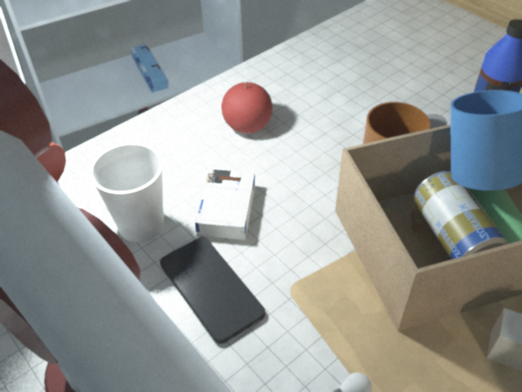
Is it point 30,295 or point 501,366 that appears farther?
point 501,366

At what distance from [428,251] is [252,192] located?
0.836ft

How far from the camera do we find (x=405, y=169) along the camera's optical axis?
0.793 m

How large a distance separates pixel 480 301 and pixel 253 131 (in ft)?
1.377

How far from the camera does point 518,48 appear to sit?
0.814 metres

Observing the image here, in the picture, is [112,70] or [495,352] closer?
[495,352]

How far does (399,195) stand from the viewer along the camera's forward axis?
832 mm

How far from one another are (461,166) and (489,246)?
101 mm

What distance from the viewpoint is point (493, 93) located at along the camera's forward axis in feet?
2.351

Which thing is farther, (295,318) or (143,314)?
(295,318)

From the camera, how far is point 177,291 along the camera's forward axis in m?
0.733

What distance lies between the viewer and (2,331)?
69.8cm

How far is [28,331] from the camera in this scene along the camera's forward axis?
1.522ft

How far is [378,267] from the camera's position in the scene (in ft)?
2.302

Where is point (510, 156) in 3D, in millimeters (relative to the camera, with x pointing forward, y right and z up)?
(667, 289, 46)

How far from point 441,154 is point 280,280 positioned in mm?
283

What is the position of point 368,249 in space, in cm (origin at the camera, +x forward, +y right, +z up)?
(72.3, 13.5, -6.7)

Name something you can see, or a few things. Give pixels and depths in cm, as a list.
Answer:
- mug (487, 140): 66.0 cm
- can (456, 216): 69.7 cm
